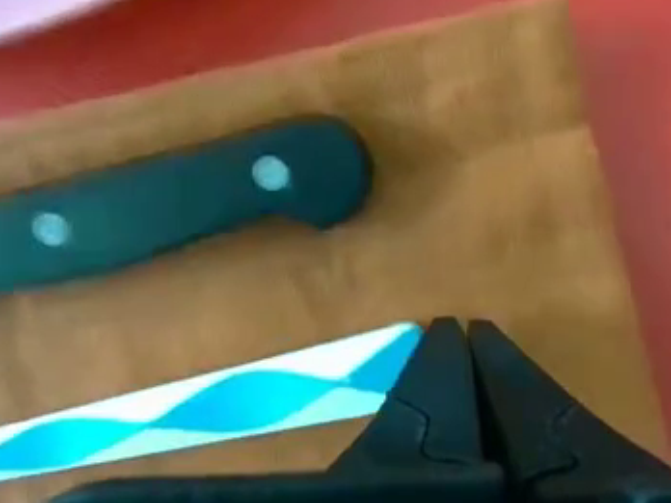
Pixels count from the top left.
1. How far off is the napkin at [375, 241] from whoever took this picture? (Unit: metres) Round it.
0.12
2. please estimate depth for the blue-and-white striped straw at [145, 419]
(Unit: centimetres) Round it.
12
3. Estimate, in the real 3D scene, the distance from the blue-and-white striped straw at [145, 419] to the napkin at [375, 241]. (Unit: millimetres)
54
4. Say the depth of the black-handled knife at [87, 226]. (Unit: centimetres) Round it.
12
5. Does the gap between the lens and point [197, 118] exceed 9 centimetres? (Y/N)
Y.
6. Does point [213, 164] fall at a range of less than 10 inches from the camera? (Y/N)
Y.
